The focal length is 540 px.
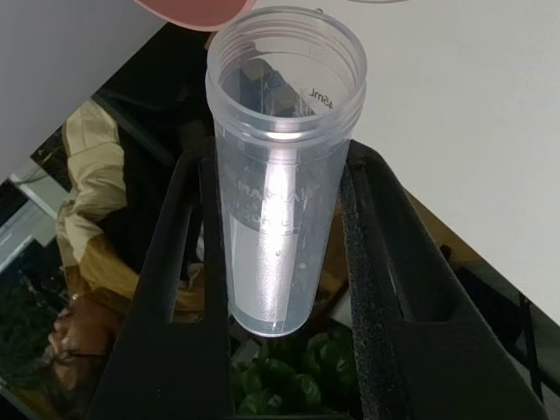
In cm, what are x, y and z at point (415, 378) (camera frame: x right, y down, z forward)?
(1.7, 2.2, 7.3)

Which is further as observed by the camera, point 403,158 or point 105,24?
point 105,24

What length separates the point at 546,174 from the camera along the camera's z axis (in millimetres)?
306

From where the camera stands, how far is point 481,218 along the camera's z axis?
1.258ft

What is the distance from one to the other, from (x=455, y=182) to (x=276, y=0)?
0.17 m

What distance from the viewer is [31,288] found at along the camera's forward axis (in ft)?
9.36

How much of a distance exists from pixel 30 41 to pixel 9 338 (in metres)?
2.65

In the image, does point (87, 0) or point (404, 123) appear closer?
point (404, 123)

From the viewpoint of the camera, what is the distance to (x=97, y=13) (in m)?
0.58

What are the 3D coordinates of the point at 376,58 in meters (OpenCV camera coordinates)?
(0.056, -0.090, 0.317)

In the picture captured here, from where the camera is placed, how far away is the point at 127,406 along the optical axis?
0.07 meters

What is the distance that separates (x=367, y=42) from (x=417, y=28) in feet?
0.13

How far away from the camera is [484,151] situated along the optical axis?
0.32 m

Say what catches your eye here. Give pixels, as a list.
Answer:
- clear tube (284, 172)

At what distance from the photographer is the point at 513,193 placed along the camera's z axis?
0.34 metres

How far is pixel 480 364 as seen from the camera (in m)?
0.07

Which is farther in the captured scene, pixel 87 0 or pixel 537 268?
pixel 87 0

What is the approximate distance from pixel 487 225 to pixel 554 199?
6.9cm
